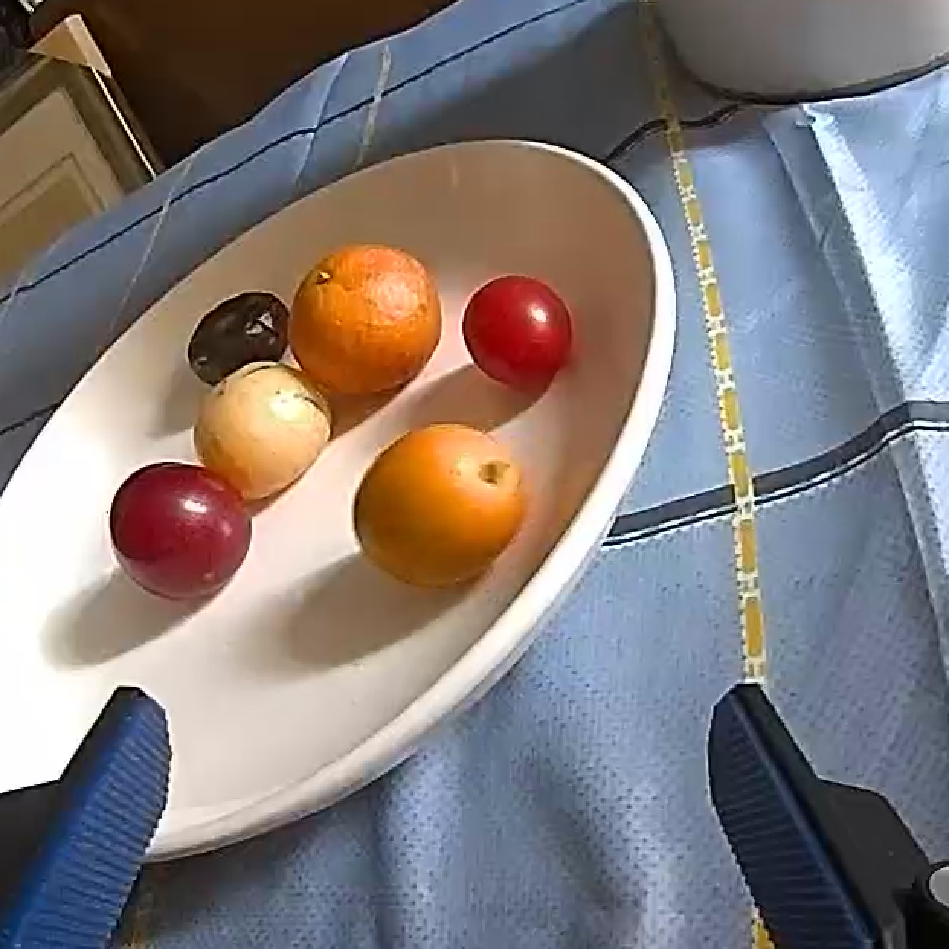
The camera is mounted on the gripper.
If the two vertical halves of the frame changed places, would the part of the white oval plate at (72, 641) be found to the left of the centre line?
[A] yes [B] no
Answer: B
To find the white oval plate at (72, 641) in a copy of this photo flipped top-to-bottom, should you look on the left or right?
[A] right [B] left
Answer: B
